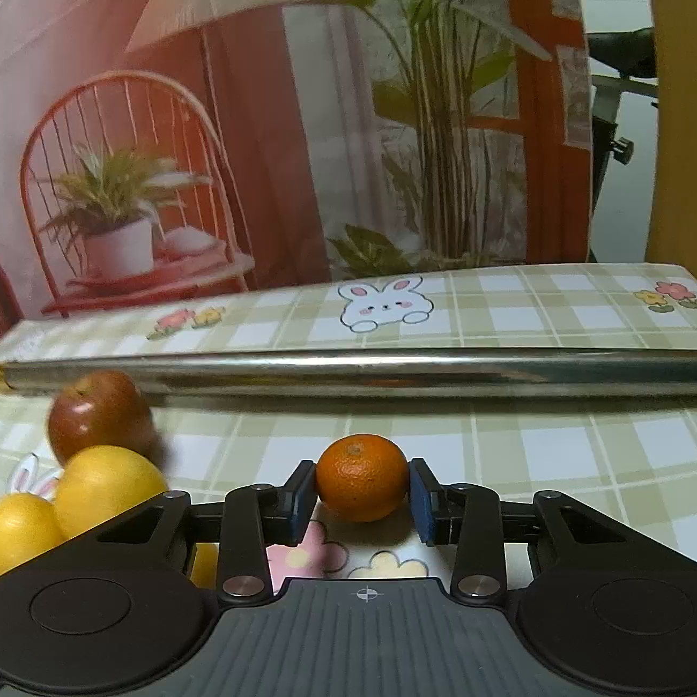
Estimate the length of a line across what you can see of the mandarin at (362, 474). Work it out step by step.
Physical size ≈ 3.3 cm
Opposite edges: (362, 434), (362, 523)
Size in the image = 523 - 434 = 89 px
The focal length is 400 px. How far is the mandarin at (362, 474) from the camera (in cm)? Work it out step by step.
Distance from the camera = focal length · physical size / size in the image = 400 · 3.3 / 89 = 14.8 cm
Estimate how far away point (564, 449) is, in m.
0.176
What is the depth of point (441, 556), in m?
0.147
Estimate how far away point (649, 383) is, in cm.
17.7
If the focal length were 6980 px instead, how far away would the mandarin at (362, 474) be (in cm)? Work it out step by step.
Distance from the camera = focal length · physical size / size in the image = 6980 · 3.3 / 89 = 258.8 cm
